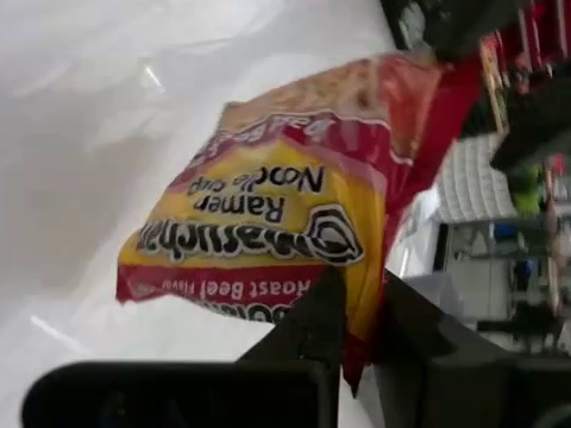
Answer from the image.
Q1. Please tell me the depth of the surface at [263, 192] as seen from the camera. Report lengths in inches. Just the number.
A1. 4.7

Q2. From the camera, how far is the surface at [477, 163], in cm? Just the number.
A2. 55.6

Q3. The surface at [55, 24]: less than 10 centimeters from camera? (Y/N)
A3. N.

